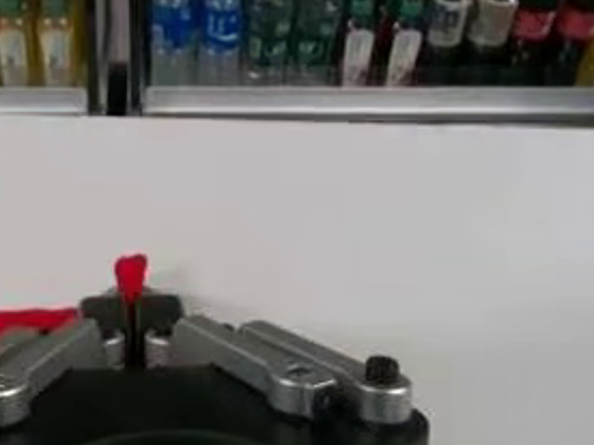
### The spot at (175, 160) closer than the spot at (261, 102)?
Yes

### How far is the spot at (162, 35) from where the picture was taken?
Looks like 42.9 in.

### What distance separates the spot at (72, 61) from the camera?
Maybe 43.3 in.

### Compute the depth of the spot at (519, 396) in camera coordinates.
The camera is 8.4 in from the spot at (519, 396).

### depth of the spot at (506, 50)
The depth is 49.0 in.

### What's the z-distance of the spot at (485, 74) from the camera?
Maybe 49.3 in.

### What's the spatial distance between the spot at (485, 74) and the spot at (175, 160)?
Straight line: 41.6 in.

